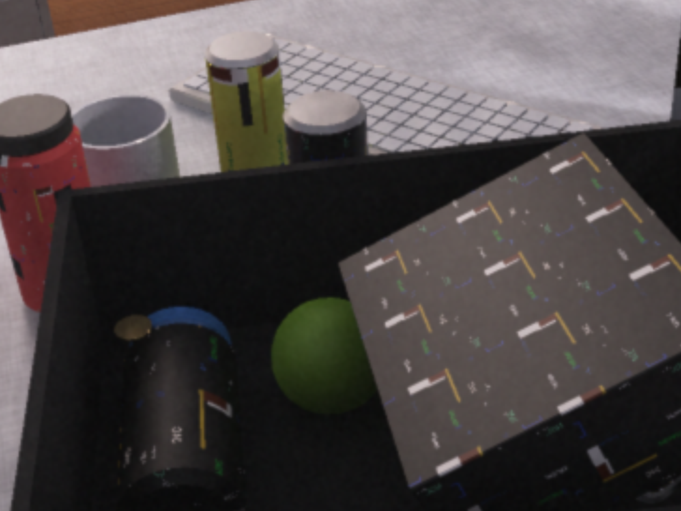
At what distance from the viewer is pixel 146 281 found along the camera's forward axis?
28.87 inches

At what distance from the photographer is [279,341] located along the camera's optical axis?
0.670 meters

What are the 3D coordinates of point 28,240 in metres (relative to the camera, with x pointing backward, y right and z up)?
(-0.745, -0.203, 0.010)

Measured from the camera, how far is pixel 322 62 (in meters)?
1.033

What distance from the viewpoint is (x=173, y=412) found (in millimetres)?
609

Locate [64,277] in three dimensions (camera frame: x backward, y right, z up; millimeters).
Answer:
(-637, -154, -12)

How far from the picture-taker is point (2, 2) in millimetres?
1544

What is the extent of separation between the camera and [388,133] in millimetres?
926

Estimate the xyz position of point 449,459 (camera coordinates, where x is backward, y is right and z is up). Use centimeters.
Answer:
(-49.4, 4.6, -8.6)

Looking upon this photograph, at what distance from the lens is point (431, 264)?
0.611 metres

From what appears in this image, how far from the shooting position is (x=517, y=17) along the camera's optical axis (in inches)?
44.00

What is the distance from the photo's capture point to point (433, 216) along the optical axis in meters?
0.647
